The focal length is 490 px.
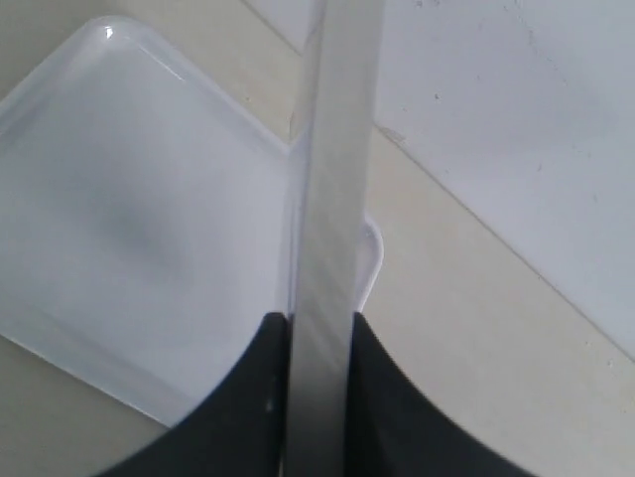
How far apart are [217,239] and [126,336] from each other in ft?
0.265

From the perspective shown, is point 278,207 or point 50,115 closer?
point 50,115

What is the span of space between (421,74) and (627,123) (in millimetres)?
138

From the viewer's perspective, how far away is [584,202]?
0.392 meters

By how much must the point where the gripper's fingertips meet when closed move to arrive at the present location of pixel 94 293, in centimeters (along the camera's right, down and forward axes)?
(-12.5, 1.0, 15.9)

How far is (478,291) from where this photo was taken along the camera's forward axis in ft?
1.469

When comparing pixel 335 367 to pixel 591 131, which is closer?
pixel 335 367

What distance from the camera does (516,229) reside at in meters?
0.456

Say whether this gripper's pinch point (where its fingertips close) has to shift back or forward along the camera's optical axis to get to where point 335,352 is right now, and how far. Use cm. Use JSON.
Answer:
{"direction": "back", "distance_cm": 3.0}

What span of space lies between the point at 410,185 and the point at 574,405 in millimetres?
278

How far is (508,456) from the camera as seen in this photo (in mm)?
424

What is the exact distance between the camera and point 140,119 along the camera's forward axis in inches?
12.38

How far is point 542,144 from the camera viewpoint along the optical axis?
1.192 feet

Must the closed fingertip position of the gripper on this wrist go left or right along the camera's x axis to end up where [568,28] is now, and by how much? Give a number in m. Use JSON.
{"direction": "right", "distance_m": 0.147}

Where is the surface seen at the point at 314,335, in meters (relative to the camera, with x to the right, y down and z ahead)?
(0.000, 0.021, 0.090)

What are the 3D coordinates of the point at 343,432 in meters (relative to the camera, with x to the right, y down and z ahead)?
(0.005, 0.039, 0.091)

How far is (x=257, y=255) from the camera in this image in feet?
1.110

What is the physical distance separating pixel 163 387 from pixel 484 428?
0.277 m

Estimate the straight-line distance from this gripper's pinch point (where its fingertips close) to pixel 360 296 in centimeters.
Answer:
25.7

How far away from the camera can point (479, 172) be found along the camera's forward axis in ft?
1.364

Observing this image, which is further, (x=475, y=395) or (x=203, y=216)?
(x=475, y=395)

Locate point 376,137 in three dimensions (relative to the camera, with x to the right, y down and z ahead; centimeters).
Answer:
(5.2, -7.0, 42.2)

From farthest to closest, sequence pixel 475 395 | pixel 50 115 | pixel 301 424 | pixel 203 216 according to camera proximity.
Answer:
pixel 475 395, pixel 203 216, pixel 50 115, pixel 301 424

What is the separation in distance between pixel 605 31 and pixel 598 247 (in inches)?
8.49

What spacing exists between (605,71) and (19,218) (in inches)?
13.69

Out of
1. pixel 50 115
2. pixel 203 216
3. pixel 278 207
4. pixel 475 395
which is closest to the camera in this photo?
pixel 50 115

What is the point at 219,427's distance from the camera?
70 millimetres
